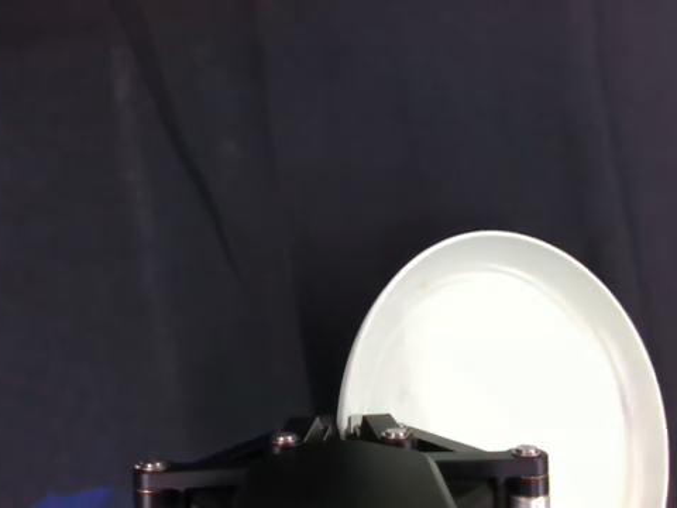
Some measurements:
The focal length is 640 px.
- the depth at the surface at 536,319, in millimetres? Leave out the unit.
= 258
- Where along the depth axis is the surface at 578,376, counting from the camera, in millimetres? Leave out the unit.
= 261
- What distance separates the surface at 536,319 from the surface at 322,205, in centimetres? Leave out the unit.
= 13.2
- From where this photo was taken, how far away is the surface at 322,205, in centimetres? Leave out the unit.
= 33.9
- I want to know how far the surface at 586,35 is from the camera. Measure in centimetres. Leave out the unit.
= 38.6
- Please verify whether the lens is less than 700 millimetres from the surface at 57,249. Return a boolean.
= true
